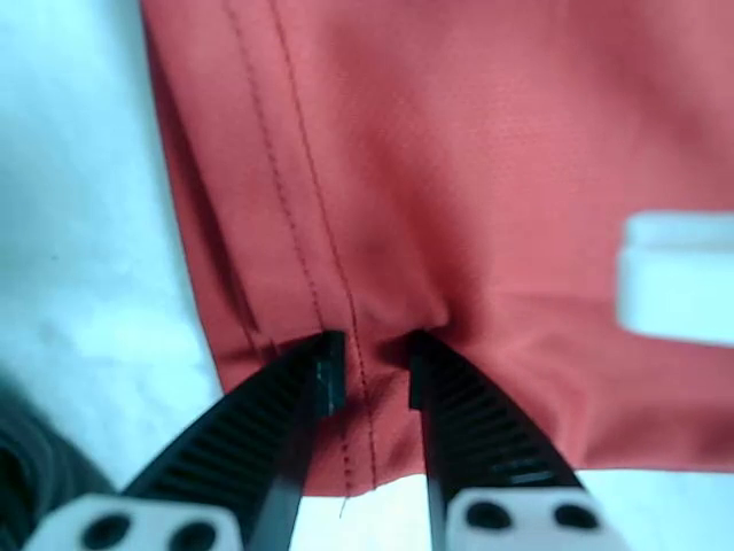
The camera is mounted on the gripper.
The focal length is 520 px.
Question: Depth ordering question: point (416, 211) in front of point (585, 352) relative to the camera?
Answer: yes

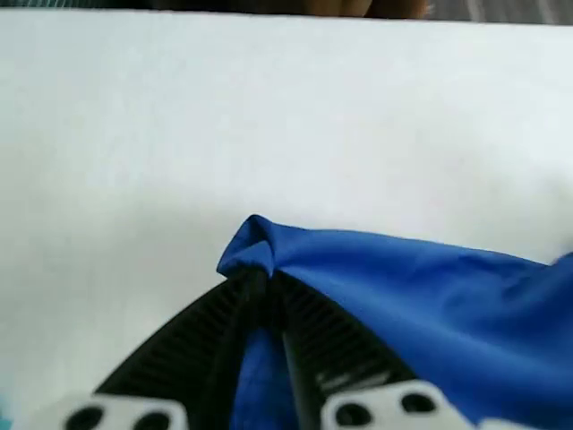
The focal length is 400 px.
Question: Depth ordering question: point (314, 203) in front of point (219, 321) relative to the camera?
Answer: no

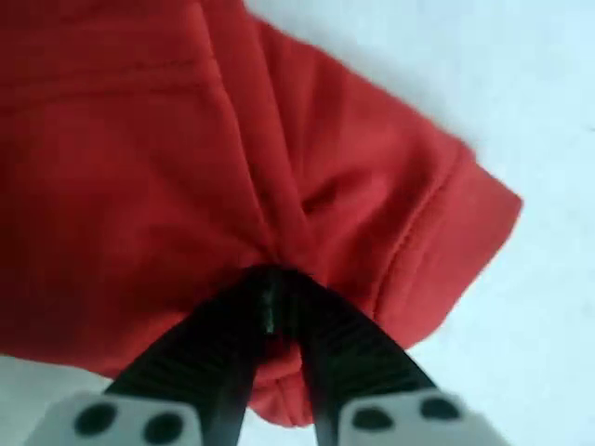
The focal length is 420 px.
Question: Depth ordering question: the red shirt @ (140, 167) in front of point (12, 419) relative to the camera?
Answer: yes

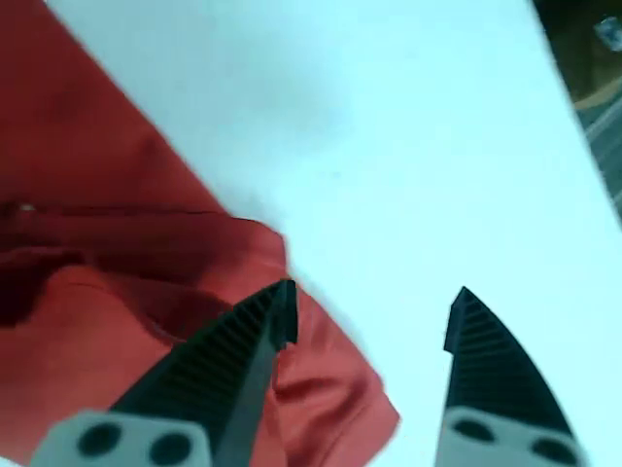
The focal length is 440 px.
Question: Depth ordering question: point (248, 279) in front of point (594, 181) relative to the camera?
Answer: yes

